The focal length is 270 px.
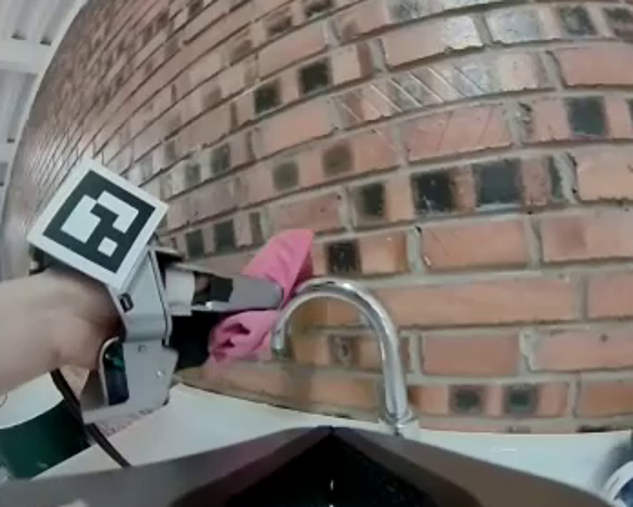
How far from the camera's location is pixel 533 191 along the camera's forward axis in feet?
0.763

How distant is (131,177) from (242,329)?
56.5cm

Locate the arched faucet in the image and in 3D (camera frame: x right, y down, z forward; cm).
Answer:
[391, 362], at (7.1, 10.2, 23.8)

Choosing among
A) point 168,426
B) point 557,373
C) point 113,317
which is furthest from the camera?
point 168,426

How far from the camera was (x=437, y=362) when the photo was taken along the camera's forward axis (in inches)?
11.34

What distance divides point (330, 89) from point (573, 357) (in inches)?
16.70

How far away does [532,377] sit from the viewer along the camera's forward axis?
234 millimetres

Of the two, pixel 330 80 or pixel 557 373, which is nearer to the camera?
pixel 557 373

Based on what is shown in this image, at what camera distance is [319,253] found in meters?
0.355

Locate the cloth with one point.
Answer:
(262, 271)

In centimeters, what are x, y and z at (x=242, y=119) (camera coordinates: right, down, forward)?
(-11.2, -20.6, 40.1)

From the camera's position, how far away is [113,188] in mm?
153

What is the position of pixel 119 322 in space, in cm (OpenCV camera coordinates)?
(-12.6, 4.0, 15.1)

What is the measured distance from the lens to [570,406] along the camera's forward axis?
20.9 cm

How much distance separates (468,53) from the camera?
0.823 ft

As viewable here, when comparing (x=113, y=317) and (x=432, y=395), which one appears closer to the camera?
(x=113, y=317)

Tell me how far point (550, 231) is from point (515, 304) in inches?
3.29

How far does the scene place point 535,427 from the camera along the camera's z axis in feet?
0.747

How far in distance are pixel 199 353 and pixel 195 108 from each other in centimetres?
42.9
